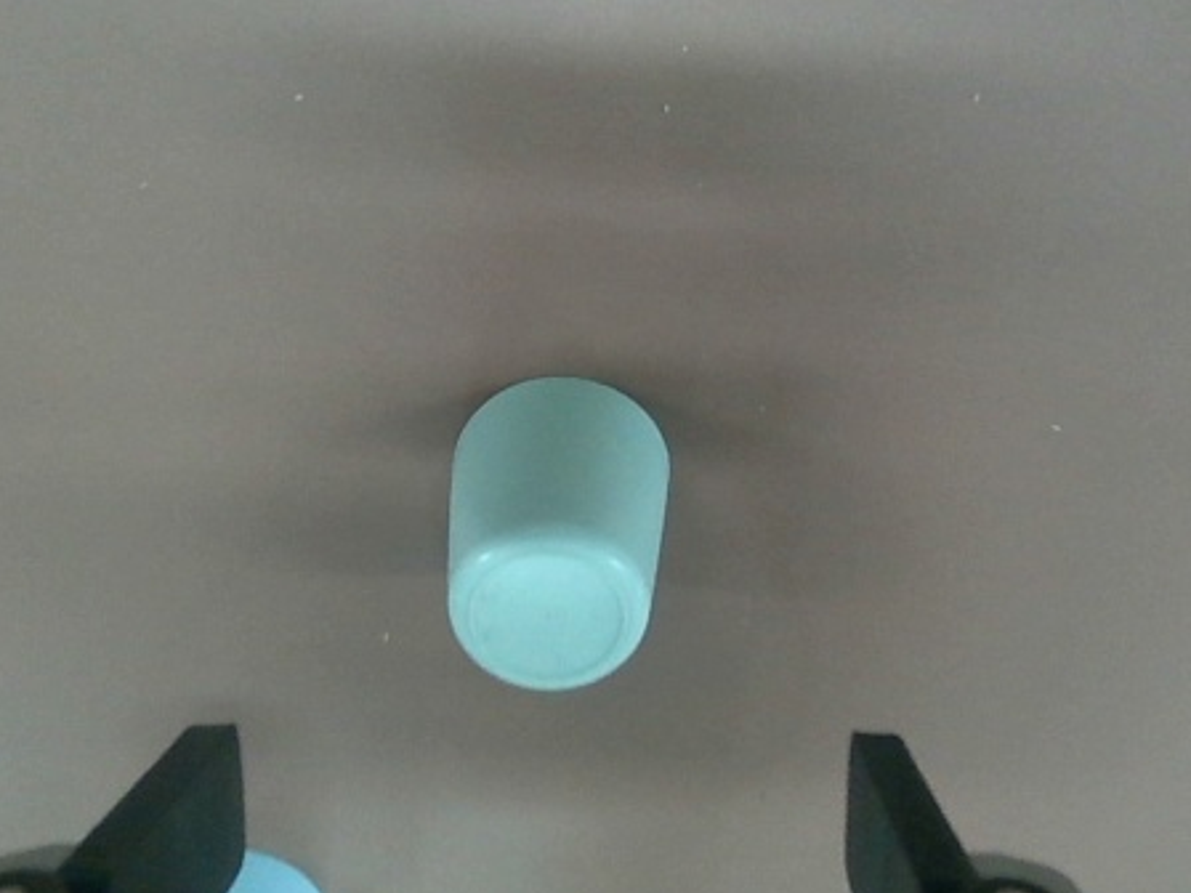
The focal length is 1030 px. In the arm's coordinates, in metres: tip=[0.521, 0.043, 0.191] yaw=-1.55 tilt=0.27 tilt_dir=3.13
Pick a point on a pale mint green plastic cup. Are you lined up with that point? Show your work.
Pale mint green plastic cup: pixel (559, 469)
Going straight down, the gripper lands at: (588, 343)
Error right in the picture ~ -0.007 m
Error up in the picture ~ -0.021 m
Picture right, in the arm's axes = (cos(yaw), sin(yaw)) = (cos(-1.55), sin(-1.55)) = (0.021, -1.000)
Picture up, in the arm's axes = (-sin(yaw), cos(yaw)) = (1.000, 0.021)
Move = error right * picture right + error up * picture up = -0.007 * (0.021, -1.000) + (-0.021) * (1.000, 0.021) = (-0.021, 0.007) m
New position = tip + move = (0.521, 0.043) + (-0.021, 0.007) = (0.500, 0.050) m
Distance to move = sqrt((-0.021)**2 + 0.007**2) = 0.022 m
Lined up (within 0.02 m)? 0.022 >= 0.02, so no
